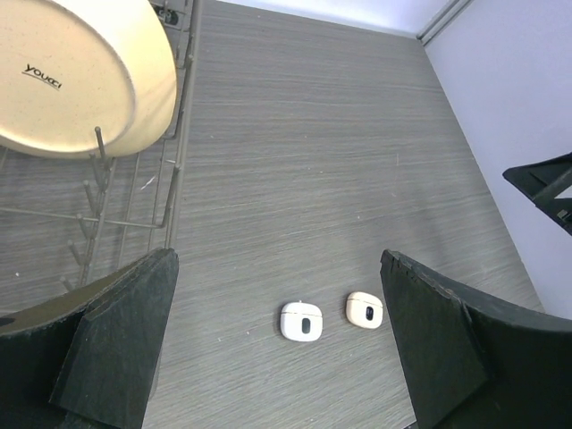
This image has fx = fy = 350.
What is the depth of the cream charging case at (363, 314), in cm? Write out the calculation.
Physical size ≈ 4.6 cm
Edges: (362, 327), (367, 293)
Size in pixels = sqrt((367 - 362)^2 + (327 - 293)^2) = 34 px
Depth = focal length * physical size / size in pixels = 350 * 4.6 / 34 = 47.4 cm
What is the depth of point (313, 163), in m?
0.545
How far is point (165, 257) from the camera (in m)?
0.136
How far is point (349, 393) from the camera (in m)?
0.433
